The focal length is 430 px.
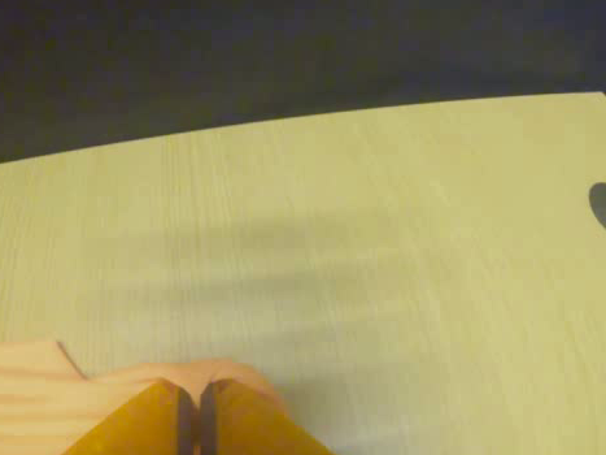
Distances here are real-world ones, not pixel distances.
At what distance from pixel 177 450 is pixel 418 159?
275mm

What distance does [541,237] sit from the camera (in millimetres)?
271

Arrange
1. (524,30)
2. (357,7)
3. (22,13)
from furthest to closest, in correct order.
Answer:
(524,30) > (357,7) > (22,13)

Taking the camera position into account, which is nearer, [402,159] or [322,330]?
[322,330]

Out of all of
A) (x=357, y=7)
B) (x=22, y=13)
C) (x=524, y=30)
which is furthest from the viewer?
(x=524, y=30)

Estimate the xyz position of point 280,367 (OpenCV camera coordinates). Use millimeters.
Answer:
(-8, 83, 208)

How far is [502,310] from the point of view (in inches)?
9.32

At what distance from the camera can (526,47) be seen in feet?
1.031

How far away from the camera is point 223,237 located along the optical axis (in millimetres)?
254

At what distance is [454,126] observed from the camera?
1.096 ft

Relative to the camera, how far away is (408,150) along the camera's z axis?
0.312m

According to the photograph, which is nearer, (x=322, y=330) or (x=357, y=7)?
(x=322, y=330)

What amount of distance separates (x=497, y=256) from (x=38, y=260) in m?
0.302

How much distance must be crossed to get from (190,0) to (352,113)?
167 mm

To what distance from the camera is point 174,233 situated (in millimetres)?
252

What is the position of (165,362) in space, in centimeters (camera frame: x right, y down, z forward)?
(-6.9, 8.2, 20.2)

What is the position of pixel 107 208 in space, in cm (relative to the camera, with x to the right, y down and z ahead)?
(-13.1, -1.3, 25.8)

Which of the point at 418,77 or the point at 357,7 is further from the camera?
the point at 418,77

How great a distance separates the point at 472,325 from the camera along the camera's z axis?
0.230 m

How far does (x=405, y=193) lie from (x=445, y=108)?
0.125 metres

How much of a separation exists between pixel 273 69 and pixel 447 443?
295mm

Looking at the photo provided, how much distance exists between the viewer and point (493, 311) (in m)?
0.236

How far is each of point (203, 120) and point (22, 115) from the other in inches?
5.63
